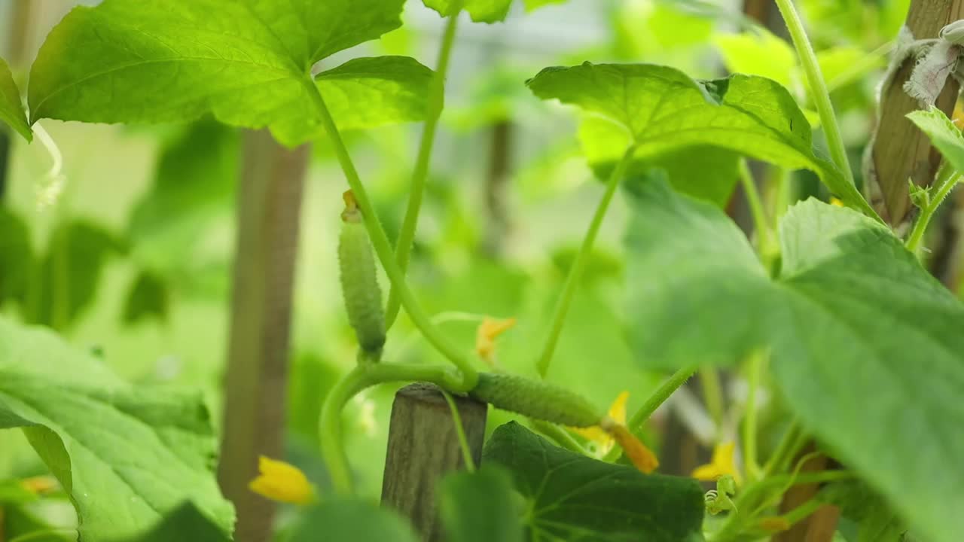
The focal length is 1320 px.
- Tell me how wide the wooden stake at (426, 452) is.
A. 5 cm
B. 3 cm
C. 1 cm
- B
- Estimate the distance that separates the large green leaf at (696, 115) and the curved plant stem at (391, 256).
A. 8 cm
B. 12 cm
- B
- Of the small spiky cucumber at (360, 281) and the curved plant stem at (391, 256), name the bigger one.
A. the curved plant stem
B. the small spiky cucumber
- A
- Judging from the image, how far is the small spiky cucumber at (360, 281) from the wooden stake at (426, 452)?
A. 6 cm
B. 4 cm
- A
